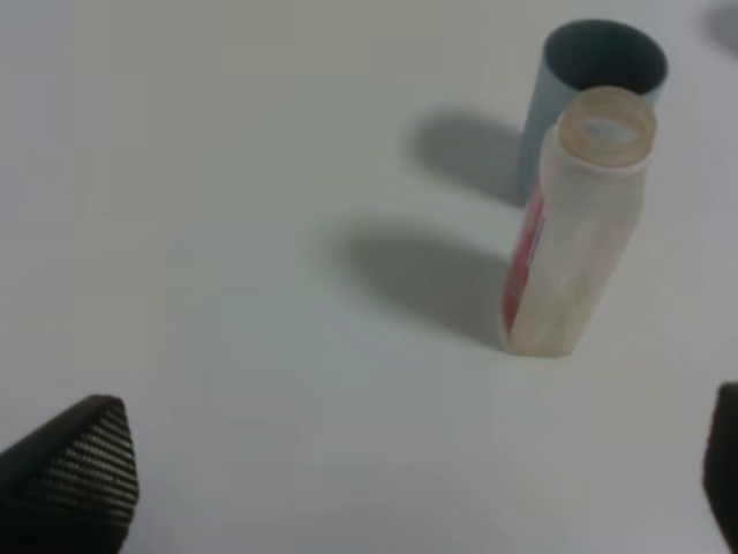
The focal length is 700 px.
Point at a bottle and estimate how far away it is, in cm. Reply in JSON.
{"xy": [582, 212], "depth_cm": 31.2}
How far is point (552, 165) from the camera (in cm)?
31.2
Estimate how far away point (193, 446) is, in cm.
35.1
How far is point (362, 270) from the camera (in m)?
0.422
